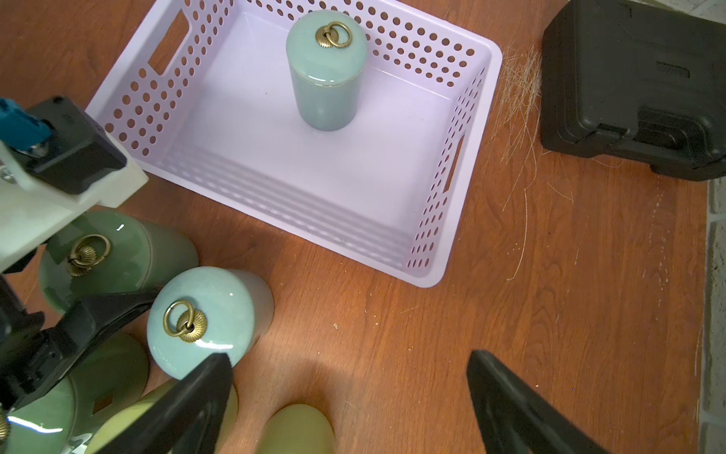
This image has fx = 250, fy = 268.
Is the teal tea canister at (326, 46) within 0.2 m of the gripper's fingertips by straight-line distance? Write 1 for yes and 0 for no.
0
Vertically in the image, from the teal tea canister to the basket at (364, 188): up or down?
down
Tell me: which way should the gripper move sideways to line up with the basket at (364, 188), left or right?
right
